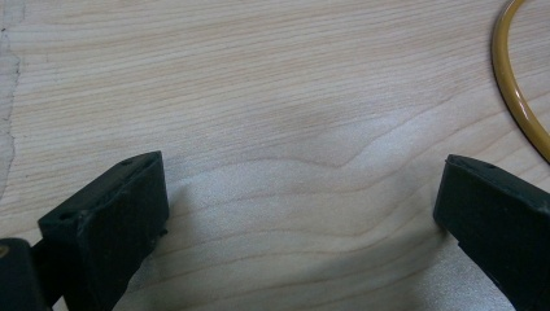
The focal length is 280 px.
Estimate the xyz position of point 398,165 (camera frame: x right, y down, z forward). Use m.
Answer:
(0.050, 0.004, 0.112)

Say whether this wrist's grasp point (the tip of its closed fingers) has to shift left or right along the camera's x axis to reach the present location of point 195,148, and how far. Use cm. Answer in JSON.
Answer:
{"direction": "left", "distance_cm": 4.3}

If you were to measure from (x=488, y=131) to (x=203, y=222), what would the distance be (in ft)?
0.405

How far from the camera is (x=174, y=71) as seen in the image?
0.132 meters

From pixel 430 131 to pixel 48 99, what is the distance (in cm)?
16.8

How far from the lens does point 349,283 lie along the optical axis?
0.308ft

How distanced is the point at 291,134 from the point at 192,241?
0.057 m

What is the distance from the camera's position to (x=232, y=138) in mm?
117

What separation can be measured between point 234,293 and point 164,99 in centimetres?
8.6

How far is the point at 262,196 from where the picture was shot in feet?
0.350

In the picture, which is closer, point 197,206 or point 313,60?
point 197,206

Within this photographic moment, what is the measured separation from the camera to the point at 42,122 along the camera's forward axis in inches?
4.72

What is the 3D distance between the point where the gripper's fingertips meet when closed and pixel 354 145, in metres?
0.025

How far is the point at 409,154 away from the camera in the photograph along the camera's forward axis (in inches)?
4.50

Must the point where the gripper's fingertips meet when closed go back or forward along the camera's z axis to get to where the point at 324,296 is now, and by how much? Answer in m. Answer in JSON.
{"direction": "back", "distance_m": 0.020}

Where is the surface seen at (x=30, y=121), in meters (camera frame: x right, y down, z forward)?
(-0.105, -0.015, 0.120)

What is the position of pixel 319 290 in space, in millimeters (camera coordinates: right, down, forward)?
(15, 45, 93)

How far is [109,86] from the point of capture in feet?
0.420

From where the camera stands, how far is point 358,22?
146 mm

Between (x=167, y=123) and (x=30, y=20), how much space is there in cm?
10.3

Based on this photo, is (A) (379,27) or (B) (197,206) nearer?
(B) (197,206)

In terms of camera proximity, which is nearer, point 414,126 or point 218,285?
point 218,285

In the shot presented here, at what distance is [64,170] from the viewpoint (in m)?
0.111

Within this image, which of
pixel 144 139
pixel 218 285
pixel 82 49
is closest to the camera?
pixel 218 285

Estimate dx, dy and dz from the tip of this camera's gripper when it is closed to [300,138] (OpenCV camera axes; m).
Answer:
(0.000, -0.014, 0.005)

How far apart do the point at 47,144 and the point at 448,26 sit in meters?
0.198

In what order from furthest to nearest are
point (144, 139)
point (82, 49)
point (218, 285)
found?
point (82, 49) > point (144, 139) > point (218, 285)
